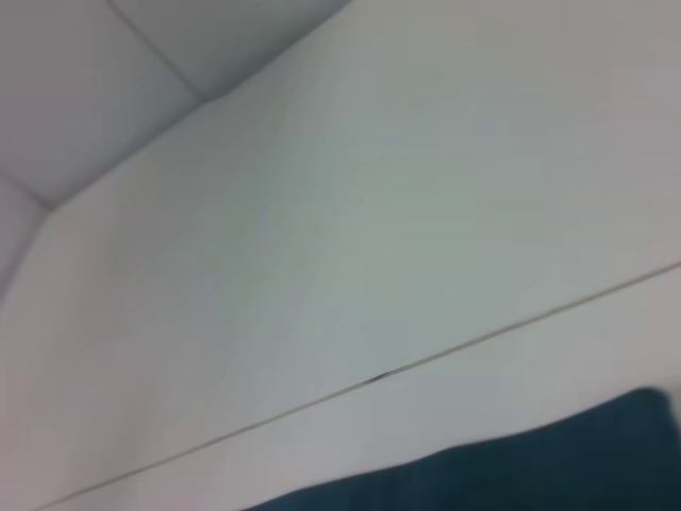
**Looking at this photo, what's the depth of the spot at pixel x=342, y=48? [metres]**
0.756 meters

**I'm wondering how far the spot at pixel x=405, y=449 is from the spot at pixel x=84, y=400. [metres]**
0.382 meters

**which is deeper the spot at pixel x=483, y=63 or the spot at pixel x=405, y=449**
the spot at pixel x=483, y=63

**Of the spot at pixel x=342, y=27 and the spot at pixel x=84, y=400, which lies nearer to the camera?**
the spot at pixel x=84, y=400

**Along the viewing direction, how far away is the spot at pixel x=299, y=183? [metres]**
0.617 meters

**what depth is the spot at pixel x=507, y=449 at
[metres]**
0.313 meters

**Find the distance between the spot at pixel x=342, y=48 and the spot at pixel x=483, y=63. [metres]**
0.257 meters

